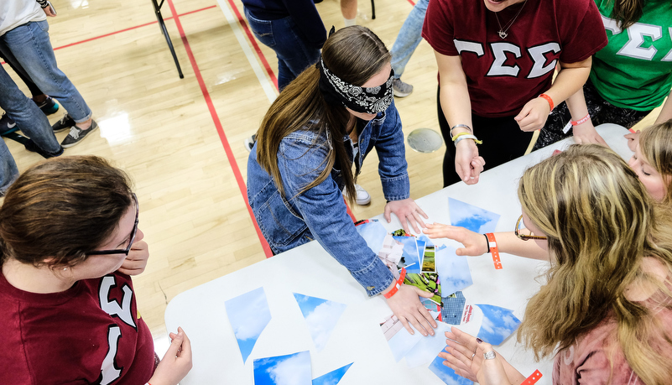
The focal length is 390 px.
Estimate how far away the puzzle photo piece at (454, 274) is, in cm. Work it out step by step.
Opposite edges: (444, 245), (452, 293)
Actual size ≈ 17.3 cm
Apparent size = √((452 − 444)² + (293 − 245)²) = 49 px
Depth = focal length × actual size / apparent size = 390 × 17.3 / 49 = 137.7 cm
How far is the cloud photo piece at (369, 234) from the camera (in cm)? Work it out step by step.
Opposite edges: (355, 223), (378, 254)
Actual size ≈ 14.5 cm
Apparent size = √((378 − 355)² + (254 − 223)²) = 39 px
Depth = focal length × actual size / apparent size = 390 × 14.5 / 39 = 145.0 cm
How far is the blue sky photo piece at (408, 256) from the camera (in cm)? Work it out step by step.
Opposite edges: (404, 236), (410, 273)
Actual size ≈ 13.6 cm
Apparent size = √((410 − 404)² + (273 − 236)²) = 37 px
Depth = focal length × actual size / apparent size = 390 × 13.6 / 37 = 143.4 cm
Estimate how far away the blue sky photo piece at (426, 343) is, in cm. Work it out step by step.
Opposite edges: (449, 326), (410, 367)
Actual size ≈ 17.4 cm
Apparent size = √((449 − 410)² + (367 − 326)²) = 57 px
Depth = focal length × actual size / apparent size = 390 × 17.4 / 57 = 119.1 cm
